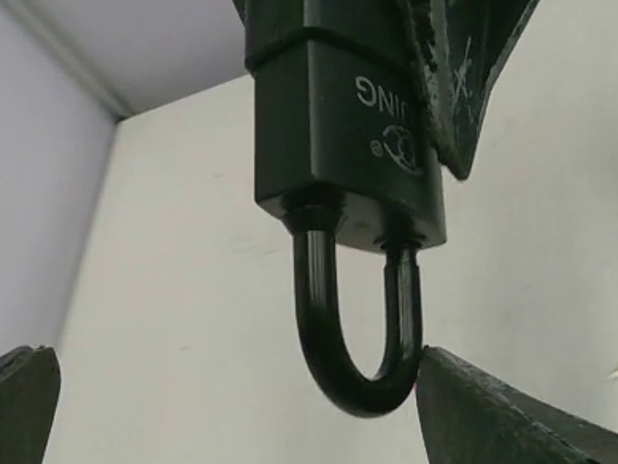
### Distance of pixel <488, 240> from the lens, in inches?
22

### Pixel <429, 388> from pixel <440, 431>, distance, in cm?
1

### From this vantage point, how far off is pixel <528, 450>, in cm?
9

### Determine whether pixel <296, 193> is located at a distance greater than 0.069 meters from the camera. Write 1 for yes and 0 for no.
1

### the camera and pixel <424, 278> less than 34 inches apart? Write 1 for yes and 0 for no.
1

